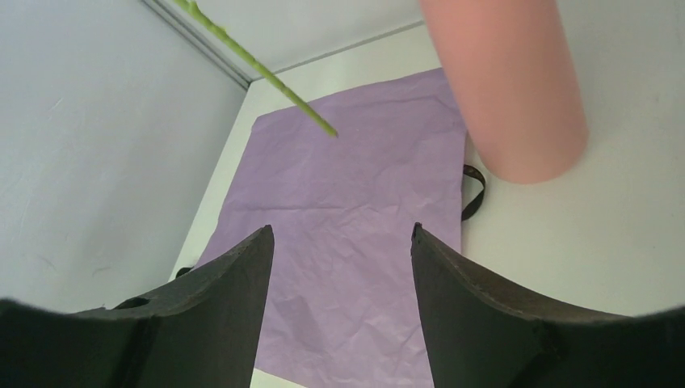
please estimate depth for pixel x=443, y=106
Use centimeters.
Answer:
Around 54.1 cm.
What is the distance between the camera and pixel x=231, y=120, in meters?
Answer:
Pixel x=231, y=120 sits about 1.008 m away.
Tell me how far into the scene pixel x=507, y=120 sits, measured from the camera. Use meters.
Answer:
0.334 m, roughly.
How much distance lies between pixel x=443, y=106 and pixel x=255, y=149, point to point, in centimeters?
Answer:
I get 46.2 cm.
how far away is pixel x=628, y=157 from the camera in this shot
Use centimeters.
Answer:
I'd say 37.9 cm.
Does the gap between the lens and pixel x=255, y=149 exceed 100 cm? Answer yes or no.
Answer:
No
